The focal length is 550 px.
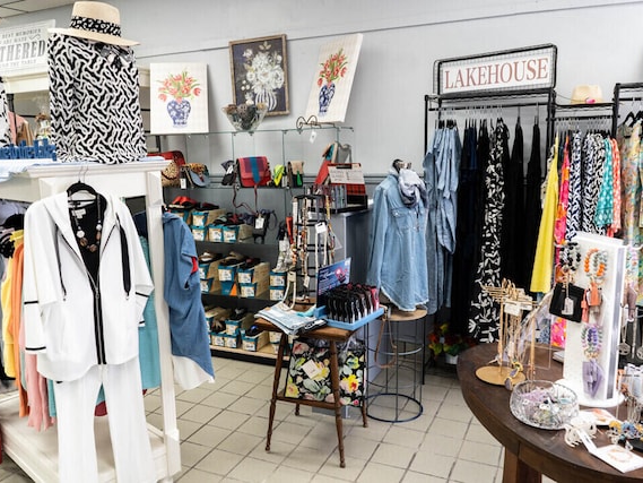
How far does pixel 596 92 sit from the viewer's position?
11.8ft

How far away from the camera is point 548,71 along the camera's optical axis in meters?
3.65

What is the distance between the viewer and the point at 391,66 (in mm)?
4390

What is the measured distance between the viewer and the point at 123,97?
8.13 feet

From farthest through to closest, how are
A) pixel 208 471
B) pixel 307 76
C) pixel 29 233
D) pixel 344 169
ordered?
1. pixel 307 76
2. pixel 344 169
3. pixel 208 471
4. pixel 29 233

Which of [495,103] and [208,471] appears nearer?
[208,471]

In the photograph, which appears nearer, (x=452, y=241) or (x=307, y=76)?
(x=452, y=241)

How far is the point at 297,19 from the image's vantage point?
4.66 metres

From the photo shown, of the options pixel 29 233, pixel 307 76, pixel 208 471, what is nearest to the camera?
pixel 29 233

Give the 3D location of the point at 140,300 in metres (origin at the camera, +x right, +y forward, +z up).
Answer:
(-0.84, 2.53, -0.27)

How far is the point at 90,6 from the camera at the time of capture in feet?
7.75

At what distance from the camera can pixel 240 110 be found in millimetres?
4493

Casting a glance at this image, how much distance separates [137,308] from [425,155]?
7.78 feet

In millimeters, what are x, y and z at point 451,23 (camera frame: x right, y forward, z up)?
(975, 4142, 1638)

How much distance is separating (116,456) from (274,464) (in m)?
0.91

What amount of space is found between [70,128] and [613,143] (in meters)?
3.09

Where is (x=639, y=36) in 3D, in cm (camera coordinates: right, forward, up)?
(209, 366, 135)

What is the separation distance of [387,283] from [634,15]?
2395 mm

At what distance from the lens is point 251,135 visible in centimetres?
489

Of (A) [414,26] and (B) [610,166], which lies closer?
(B) [610,166]

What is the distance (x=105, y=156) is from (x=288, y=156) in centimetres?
253

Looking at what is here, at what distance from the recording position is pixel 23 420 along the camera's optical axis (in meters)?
3.04

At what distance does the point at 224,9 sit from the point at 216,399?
11.2 feet
